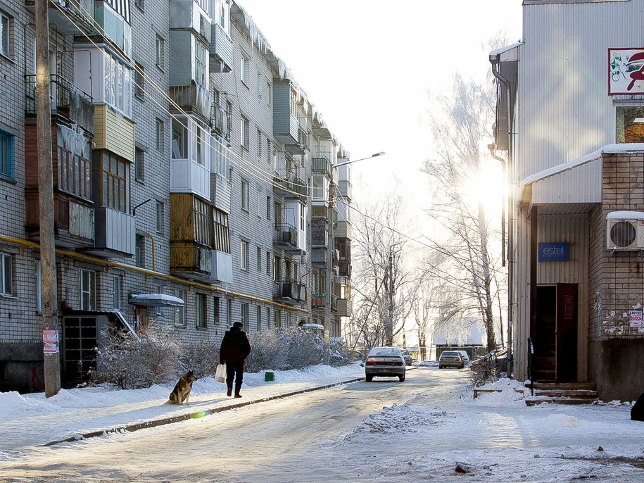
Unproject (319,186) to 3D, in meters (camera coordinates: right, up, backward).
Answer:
(-0.19, 3.79, -60.94)

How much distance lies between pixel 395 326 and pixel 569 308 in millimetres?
56432

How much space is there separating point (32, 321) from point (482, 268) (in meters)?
25.3

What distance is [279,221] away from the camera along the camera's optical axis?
52.0 m

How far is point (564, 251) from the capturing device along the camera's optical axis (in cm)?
2038

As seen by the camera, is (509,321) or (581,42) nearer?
(581,42)

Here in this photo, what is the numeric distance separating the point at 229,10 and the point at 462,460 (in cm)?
3498

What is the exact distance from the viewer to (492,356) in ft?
94.3

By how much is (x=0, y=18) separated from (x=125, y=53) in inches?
233

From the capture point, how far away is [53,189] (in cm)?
2297

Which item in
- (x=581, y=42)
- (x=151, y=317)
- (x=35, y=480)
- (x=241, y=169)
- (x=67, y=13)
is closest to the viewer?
(x=35, y=480)

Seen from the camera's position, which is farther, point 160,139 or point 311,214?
point 311,214

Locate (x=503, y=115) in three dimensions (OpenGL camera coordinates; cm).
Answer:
(611, 420, -2967)

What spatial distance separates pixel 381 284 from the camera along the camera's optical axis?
227 feet

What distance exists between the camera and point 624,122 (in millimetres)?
20590

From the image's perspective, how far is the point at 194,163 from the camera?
34774 mm

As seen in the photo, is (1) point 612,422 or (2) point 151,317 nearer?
(1) point 612,422

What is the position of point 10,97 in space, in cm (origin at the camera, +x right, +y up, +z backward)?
(-810, 372, -2313)

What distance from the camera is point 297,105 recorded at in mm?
55914

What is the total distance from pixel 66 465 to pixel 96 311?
50.1 ft

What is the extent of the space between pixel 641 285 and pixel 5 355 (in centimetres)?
1484

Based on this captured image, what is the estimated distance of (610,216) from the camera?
1660cm

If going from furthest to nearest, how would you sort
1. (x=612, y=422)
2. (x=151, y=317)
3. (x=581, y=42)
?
(x=151, y=317), (x=581, y=42), (x=612, y=422)
